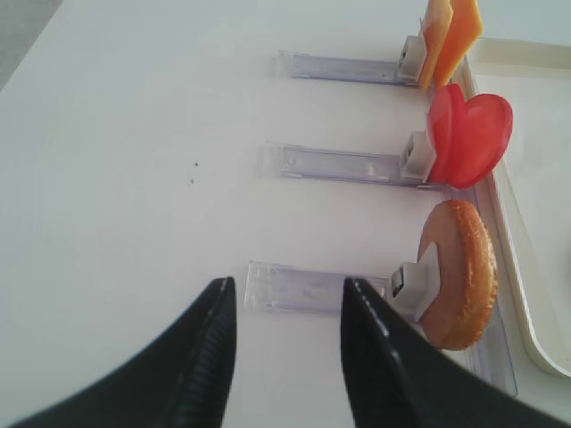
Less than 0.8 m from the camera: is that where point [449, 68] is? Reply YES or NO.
YES
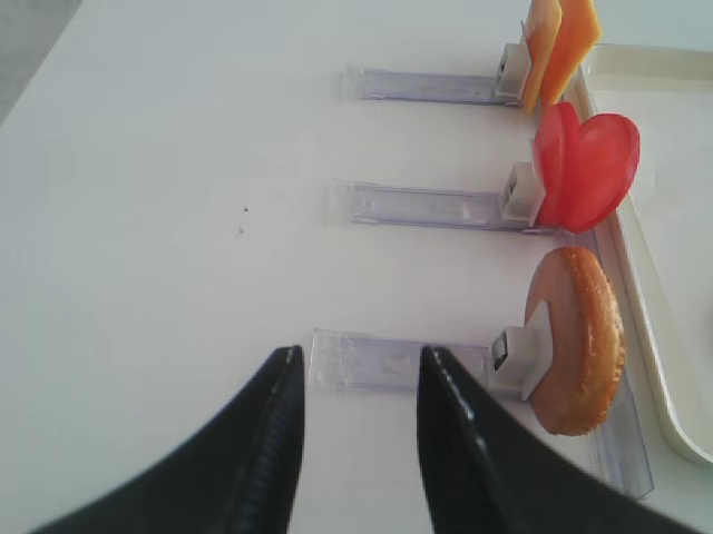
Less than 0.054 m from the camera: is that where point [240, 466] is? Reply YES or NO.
NO
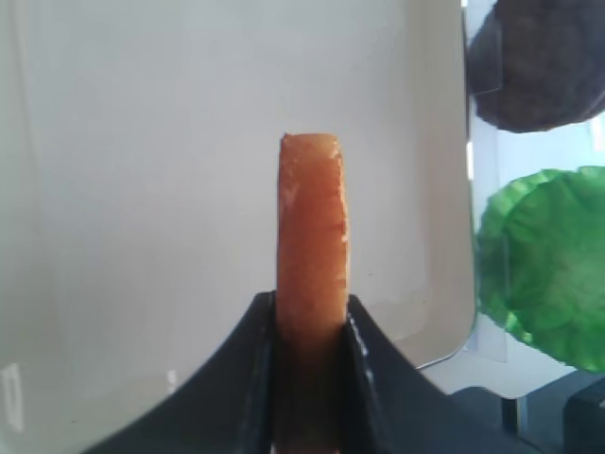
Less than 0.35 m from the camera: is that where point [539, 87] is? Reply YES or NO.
YES
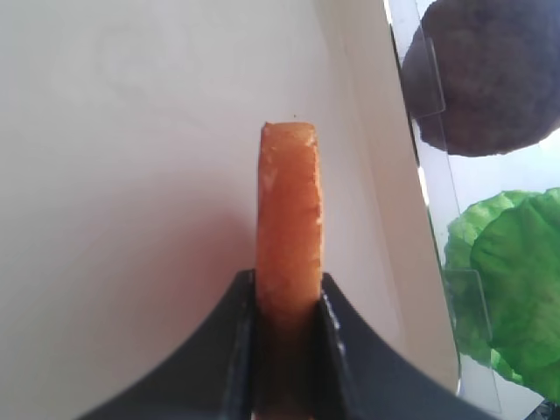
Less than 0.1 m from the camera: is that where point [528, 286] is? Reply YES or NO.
NO
